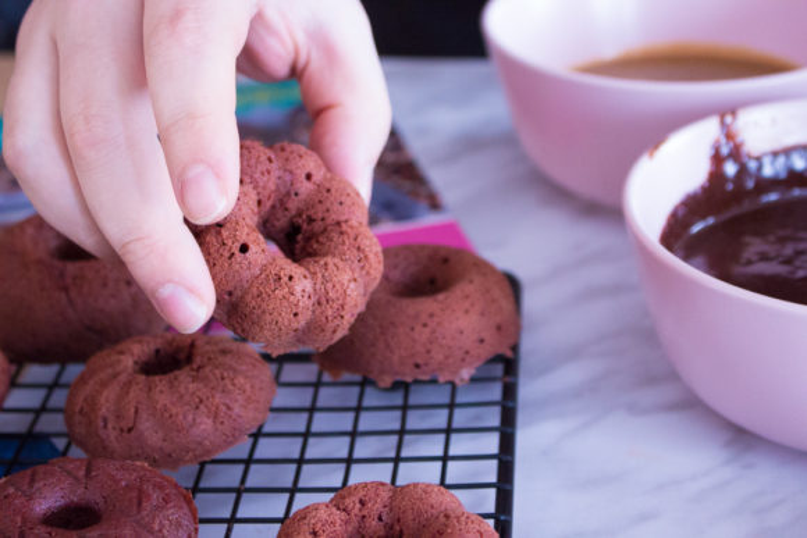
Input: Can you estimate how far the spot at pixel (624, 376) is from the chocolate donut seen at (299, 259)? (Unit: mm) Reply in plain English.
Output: Around 108 millimetres.
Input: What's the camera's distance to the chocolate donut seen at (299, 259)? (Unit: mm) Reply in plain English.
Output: Its depth is about 385 millimetres.
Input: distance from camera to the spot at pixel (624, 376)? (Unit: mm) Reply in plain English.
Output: Estimated at 427 millimetres.
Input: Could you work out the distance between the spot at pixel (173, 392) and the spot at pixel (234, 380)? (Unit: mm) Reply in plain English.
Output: About 17 millimetres apart.
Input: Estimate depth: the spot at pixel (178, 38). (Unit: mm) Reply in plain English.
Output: 341 millimetres, roughly.
